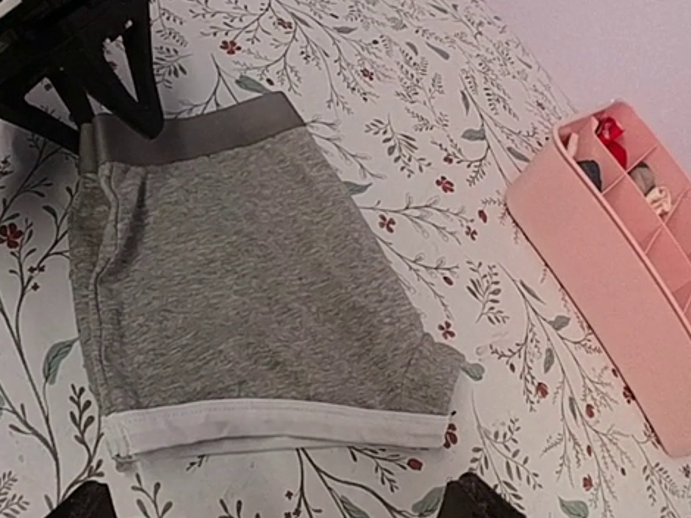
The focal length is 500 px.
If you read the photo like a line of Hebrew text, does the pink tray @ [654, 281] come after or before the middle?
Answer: before
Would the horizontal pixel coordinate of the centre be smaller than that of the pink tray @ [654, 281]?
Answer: yes
